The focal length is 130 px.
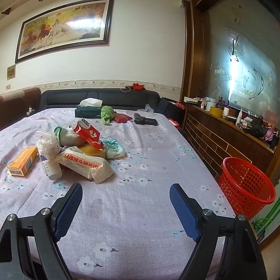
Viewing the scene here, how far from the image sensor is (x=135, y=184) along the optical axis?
0.875ft

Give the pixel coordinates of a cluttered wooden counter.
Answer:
[229, 129]

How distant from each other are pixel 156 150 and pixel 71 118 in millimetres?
484

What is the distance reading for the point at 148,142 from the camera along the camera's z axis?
1.532 ft

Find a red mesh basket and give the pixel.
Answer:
(246, 185)

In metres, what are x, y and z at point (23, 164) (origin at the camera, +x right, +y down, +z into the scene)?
(-0.263, 0.052, 0.209)

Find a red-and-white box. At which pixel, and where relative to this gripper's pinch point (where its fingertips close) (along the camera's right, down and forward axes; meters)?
(87, 133), offset (-0.106, -0.061, 0.158)

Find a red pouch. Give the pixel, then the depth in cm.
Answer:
[121, 118], 65.3 cm

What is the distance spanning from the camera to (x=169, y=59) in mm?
1691

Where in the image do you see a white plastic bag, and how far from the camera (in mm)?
(47, 143), 194 mm

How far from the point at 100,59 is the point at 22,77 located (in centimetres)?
161.1

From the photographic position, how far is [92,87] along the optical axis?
1.805 meters

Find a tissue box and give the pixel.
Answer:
[88,112]

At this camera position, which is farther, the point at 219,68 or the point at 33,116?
the point at 219,68

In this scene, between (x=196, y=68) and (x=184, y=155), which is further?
(x=196, y=68)

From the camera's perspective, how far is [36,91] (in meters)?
1.553

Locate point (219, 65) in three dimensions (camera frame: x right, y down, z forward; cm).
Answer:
(78.2, -72.0, 95.9)

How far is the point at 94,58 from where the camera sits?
162.7 centimetres

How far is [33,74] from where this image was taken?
155.9 cm

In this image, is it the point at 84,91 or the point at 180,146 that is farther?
the point at 84,91

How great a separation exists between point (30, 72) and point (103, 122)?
2.329 metres

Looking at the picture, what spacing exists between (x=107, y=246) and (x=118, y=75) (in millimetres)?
1984

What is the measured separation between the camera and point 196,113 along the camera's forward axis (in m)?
1.114
